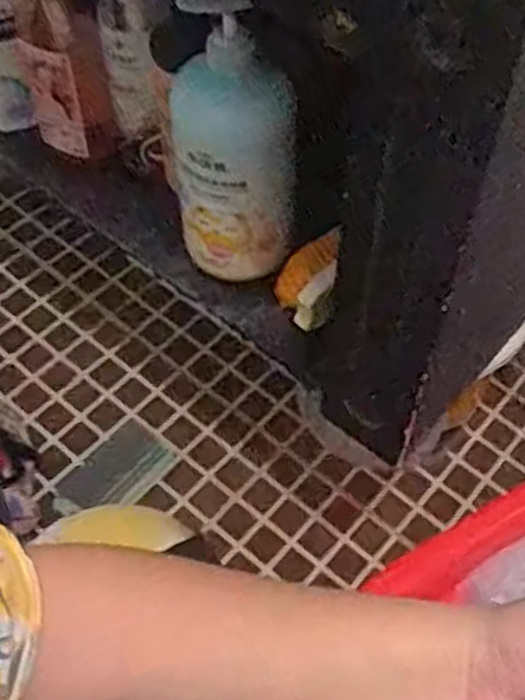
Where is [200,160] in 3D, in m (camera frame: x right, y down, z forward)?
(-0.045, -0.141, 0.656)

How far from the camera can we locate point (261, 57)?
626 millimetres

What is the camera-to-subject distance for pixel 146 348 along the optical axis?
46.60 inches

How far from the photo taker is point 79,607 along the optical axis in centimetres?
40.1

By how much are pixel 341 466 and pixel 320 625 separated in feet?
2.186

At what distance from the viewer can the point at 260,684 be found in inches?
15.70

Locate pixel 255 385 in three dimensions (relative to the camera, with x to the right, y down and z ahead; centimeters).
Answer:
(-0.7, 4.6, 114.1)

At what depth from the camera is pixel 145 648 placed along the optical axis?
1.308 ft

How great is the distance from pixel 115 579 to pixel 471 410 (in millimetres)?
757

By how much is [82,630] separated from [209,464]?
69.5 cm

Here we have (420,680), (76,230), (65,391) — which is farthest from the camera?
(76,230)

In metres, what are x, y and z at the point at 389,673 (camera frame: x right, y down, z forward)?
(0.057, 0.145, 0.394)

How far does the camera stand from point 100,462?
1093 millimetres

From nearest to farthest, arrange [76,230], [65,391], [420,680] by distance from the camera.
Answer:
[420,680], [65,391], [76,230]

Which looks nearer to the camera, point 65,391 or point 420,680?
point 420,680

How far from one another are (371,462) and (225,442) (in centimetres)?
18.0

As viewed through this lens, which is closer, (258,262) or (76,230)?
(258,262)

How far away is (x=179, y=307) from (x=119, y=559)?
0.800 metres

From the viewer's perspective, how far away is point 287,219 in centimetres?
70.7

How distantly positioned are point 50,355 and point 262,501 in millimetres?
339

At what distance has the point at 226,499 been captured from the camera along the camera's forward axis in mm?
1059

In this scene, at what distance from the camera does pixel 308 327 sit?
0.744 meters

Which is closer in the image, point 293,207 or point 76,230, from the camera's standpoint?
point 293,207
